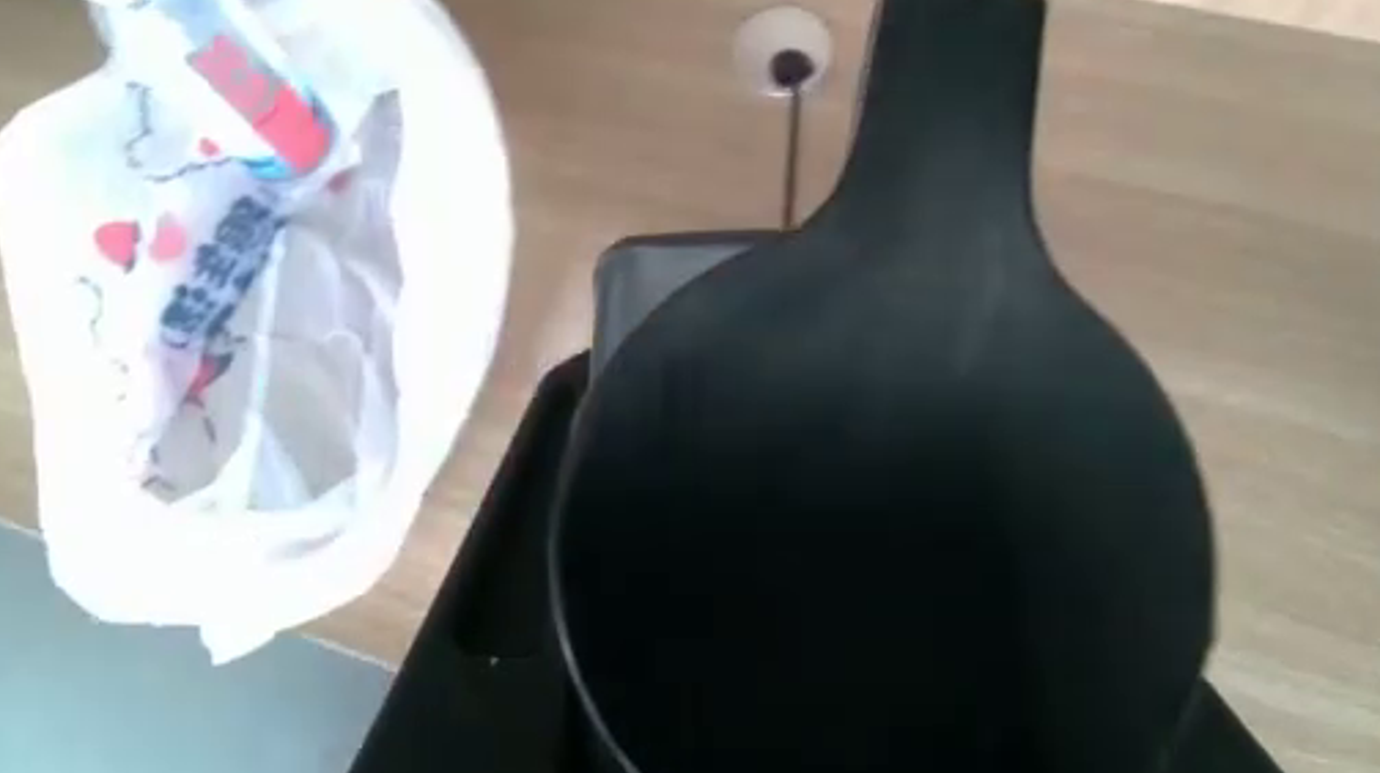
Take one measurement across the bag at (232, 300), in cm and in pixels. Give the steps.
Actual size ≈ 23.2 cm
Endpoints: (9, 300), (506, 300)
Size in pixels = 506 - 9 = 497 px
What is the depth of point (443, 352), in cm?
41.8
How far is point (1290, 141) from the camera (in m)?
0.461
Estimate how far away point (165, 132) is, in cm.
48.6
